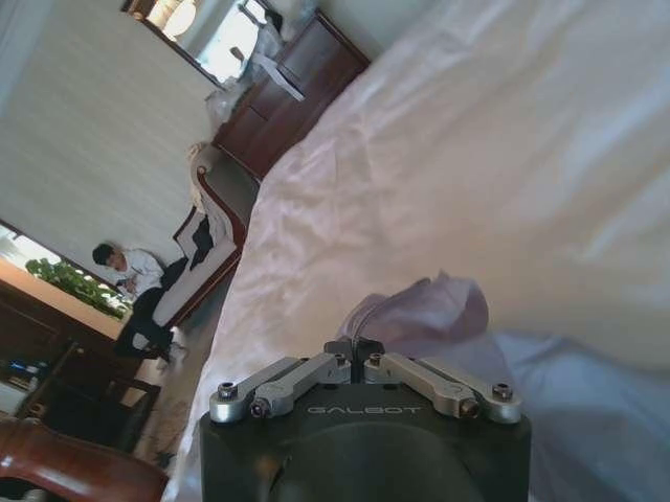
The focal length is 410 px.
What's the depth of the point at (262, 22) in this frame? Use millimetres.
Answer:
2701
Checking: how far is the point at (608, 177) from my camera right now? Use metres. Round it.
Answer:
0.33
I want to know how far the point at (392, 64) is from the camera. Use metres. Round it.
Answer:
1.20
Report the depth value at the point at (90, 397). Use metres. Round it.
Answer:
3.08
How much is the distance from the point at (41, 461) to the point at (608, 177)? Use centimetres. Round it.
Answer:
90
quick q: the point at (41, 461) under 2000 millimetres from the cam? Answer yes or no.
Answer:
Yes
